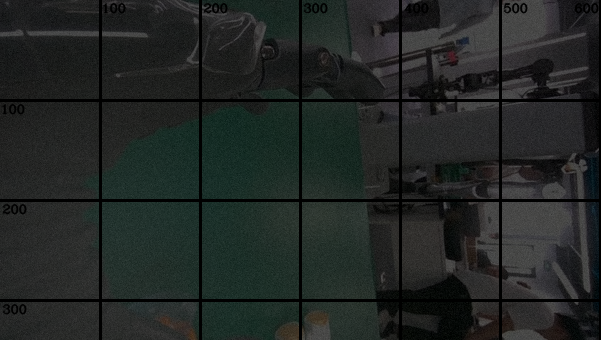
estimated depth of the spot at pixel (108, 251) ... 221 mm
